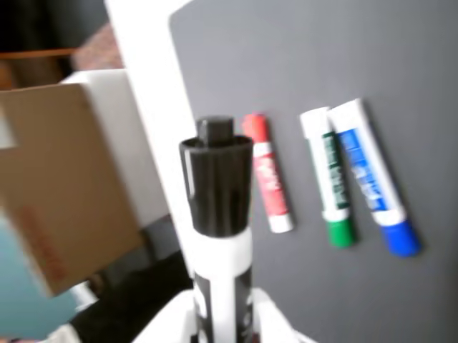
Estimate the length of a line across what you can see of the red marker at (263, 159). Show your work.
True span: about 12.5 cm
Opposite edges: (252, 113), (282, 232)
Apparent span = sqrt((282 - 252)^2 + (232 - 113)^2) = 123 px
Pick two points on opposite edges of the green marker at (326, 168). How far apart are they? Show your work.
True span: about 11.9 cm
Opposite edges: (313, 110), (345, 246)
Apparent span = sqrt((345 - 313)^2 + (246 - 110)^2) = 140 px
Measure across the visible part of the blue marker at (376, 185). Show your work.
True span: about 12.2 cm
Opposite edges: (343, 104), (405, 256)
Apparent span = sqrt((405 - 343)^2 + (256 - 104)^2) = 164 px
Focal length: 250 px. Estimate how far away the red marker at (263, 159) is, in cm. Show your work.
Depth = focal length * true span / apparent span = 250 * 12.5 / 123 = 25.4 cm
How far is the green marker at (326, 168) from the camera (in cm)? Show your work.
Depth = focal length * true span / apparent span = 250 * 11.9 / 140 = 21.2 cm
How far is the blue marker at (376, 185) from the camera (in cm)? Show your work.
Depth = focal length * true span / apparent span = 250 * 12.2 / 164 = 18.6 cm
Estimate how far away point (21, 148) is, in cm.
53.4
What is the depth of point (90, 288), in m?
3.62
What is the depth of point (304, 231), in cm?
26.3
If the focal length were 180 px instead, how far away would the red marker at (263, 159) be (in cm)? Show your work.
Depth = focal length * true span / apparent span = 180 * 12.5 / 123 = 18.3 cm
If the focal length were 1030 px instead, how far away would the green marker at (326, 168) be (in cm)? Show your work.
Depth = focal length * true span / apparent span = 1030 * 11.9 / 140 = 87.5 cm
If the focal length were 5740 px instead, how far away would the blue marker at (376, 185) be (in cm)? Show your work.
Depth = focal length * true span / apparent span = 5740 * 12.2 / 164 = 427.0 cm
